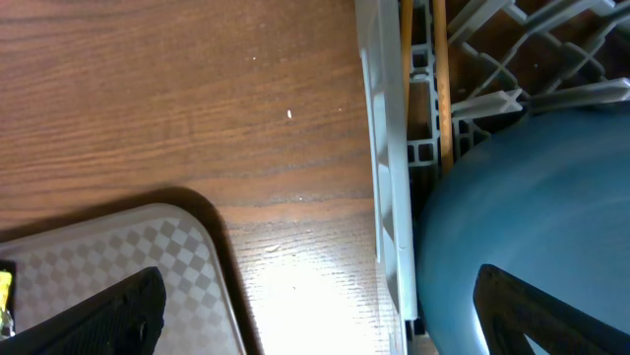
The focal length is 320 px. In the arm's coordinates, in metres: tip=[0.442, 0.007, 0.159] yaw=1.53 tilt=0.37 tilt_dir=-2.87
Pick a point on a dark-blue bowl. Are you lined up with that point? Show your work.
Dark-blue bowl: at (533, 197)
Spot straight below the gripper: (337, 203)
Offset right in the image ≈ 0.095 m
Offset up in the image ≈ 0.021 m
Image right, in the arm's axes = (cos(yaw), sin(yaw)) = (cos(1.53), sin(1.53)) = (0.041, 0.999)
Image up, in the arm's axes = (-sin(yaw), cos(yaw)) = (-0.999, 0.041)
Move = offset right · image right + offset up · image up = 0.095 · (0.041, 0.999) + 0.021 · (-0.999, 0.041) = (-0.017, 0.096) m
New position = tip + move = (0.442, 0.007) + (-0.017, 0.096) = (0.425, 0.103) m
Distance to move = √((-0.017)² + 0.096²) = 0.097 m
Lined up (within 0.02 m)? 0.097 ≥ 0.02, so no
